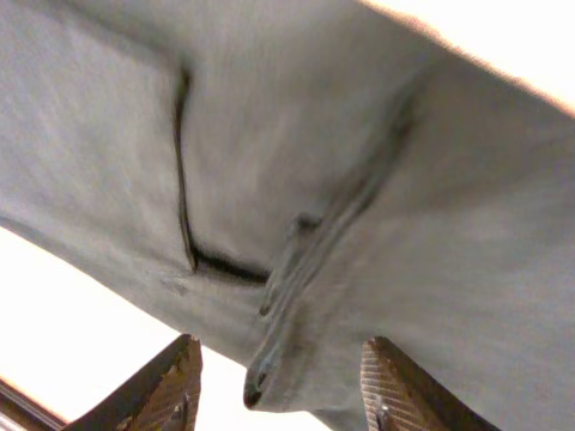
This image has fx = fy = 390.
* **distance from camera to the point at column 217, row 86:** 16.5 cm
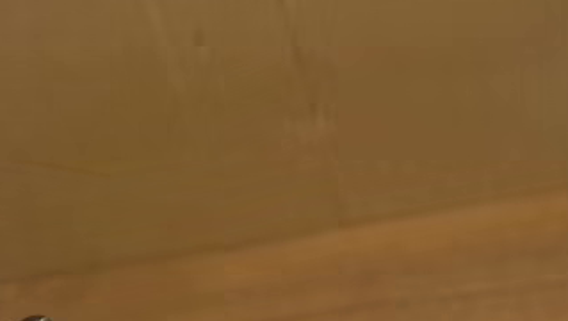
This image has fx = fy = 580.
* **distance from camera to the point at column 182, row 241:** 71.7 cm
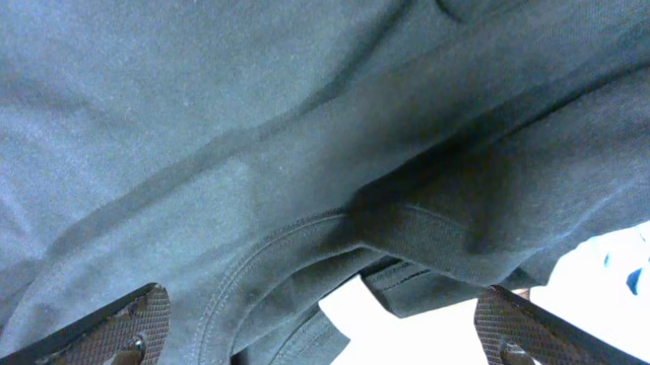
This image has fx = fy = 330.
* **distance from camera to the point at column 351, row 236:** 15.8 cm
